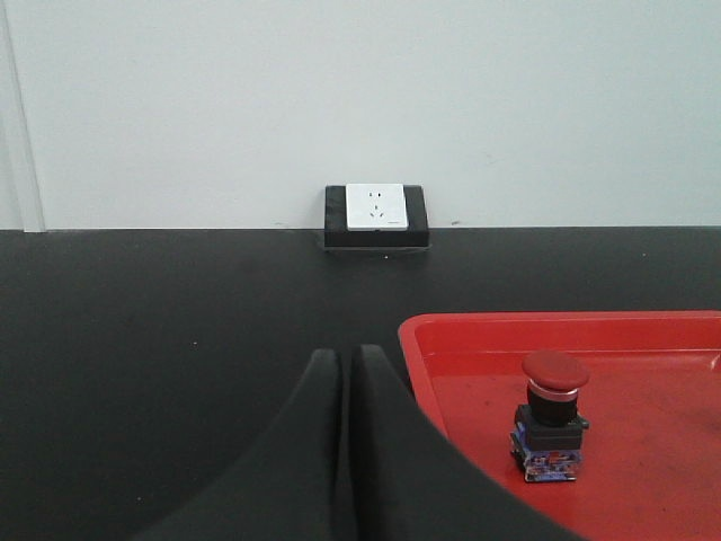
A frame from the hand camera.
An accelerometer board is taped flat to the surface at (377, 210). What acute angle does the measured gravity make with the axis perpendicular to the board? 33 deg
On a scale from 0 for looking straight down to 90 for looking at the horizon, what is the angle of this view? 68 deg
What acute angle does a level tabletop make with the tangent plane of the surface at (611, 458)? 1 deg
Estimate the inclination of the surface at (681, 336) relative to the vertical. 15 deg
